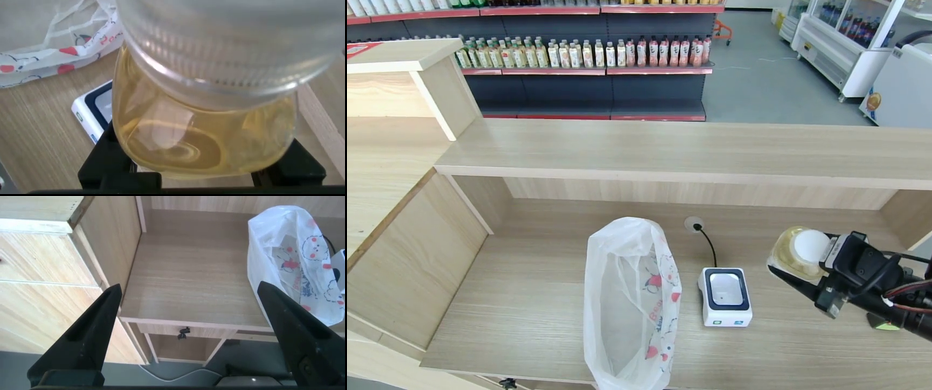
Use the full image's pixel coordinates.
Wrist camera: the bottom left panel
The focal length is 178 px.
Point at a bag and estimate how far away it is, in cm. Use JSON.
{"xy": [296, 260], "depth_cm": 51.1}
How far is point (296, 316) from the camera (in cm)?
9.3
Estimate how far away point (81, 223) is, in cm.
24.8
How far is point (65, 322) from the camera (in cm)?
50.6
